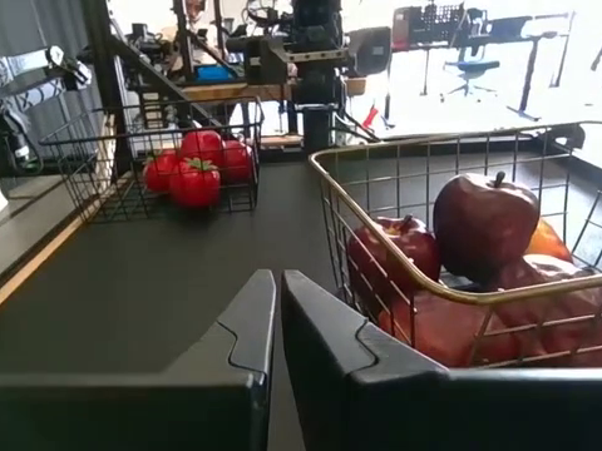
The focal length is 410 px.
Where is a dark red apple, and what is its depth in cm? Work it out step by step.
Location: (487, 212)
Endpoints: (486, 177), (486, 279)
Span in pixels = 279 - 177 = 102 px
True span ≈ 7.6 cm
Depth = focal length * true span / span in pixels = 410 * 7.6 / 102 = 30.5 cm
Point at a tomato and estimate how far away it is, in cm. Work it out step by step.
Location: (196, 177)
Endpoints: (169, 183), (220, 183)
Span in pixels = 220 - 169 = 51 px
True span ≈ 6.9 cm
Depth = focal length * true span / span in pixels = 410 * 6.9 / 51 = 55.5 cm
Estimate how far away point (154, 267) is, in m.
0.427
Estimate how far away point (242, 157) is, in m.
0.593
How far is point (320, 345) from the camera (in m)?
0.071
